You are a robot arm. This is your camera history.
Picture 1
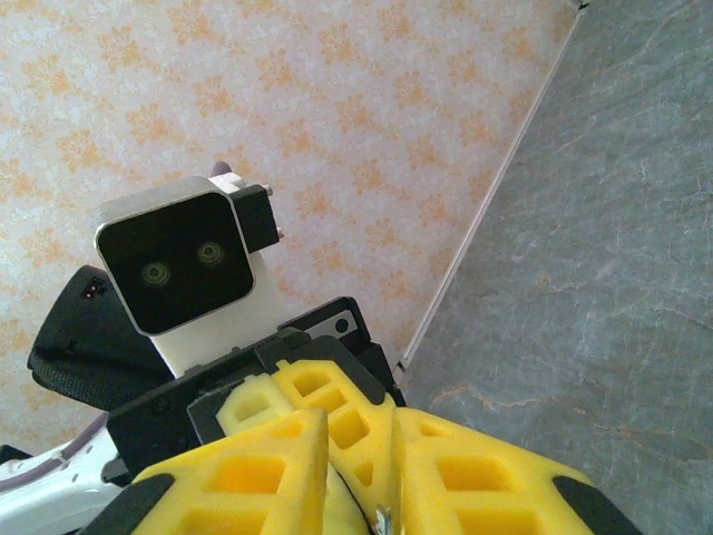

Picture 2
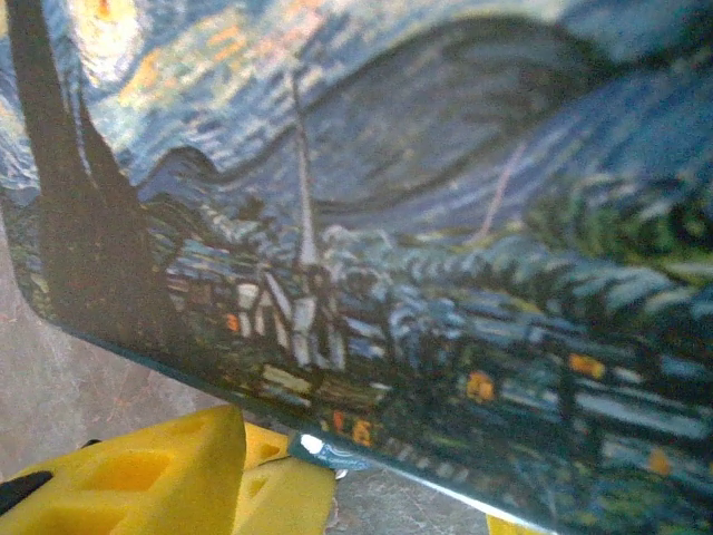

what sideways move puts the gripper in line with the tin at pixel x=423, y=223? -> Right by 0.007 metres
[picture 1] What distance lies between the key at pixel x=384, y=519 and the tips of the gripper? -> 0.019 metres
